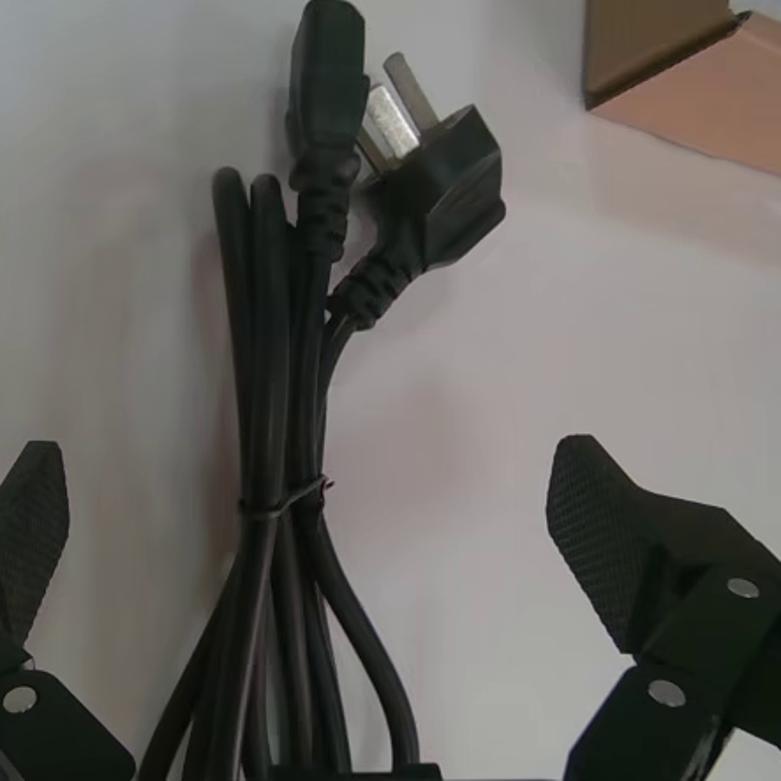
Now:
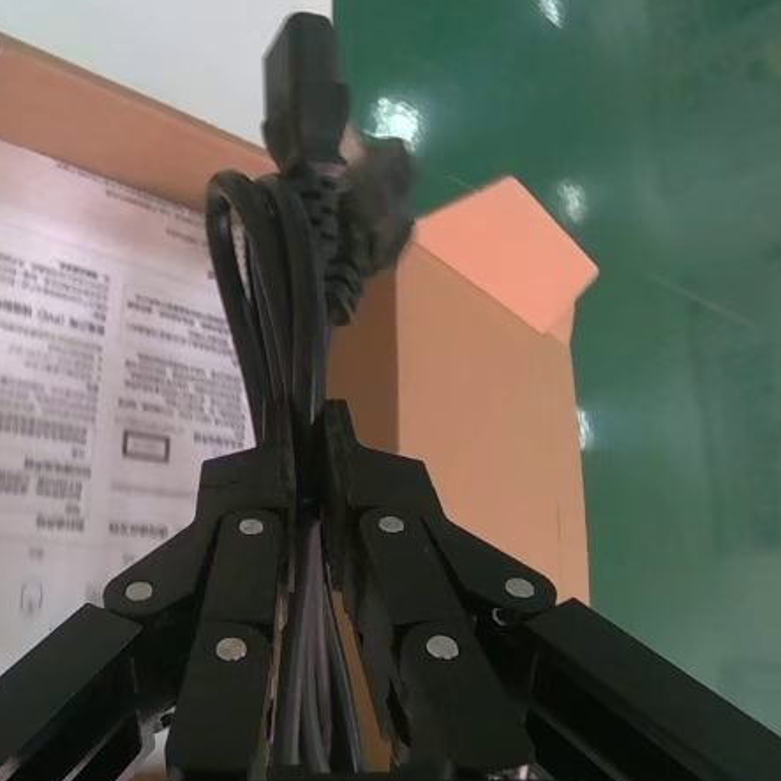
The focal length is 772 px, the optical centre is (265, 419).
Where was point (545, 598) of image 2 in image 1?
on the gripper
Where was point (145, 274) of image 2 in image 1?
out of view
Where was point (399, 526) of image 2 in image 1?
on the gripper
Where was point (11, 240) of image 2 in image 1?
out of view
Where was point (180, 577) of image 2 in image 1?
on the gripper
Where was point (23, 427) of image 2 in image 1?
out of view
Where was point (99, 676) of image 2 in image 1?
on the gripper
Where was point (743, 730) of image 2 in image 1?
on the gripper
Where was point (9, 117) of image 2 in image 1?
out of view
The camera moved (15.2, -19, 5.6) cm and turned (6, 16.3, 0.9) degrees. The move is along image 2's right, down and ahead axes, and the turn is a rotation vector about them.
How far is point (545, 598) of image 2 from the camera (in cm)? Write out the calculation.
Match in image 1: it moves with the camera, so can't triangulate
Estimated depth ≈ 9.9 cm
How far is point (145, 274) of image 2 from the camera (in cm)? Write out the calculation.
Match in image 1: out of view, so can't triangulate
Estimated depth ≈ 33.3 cm
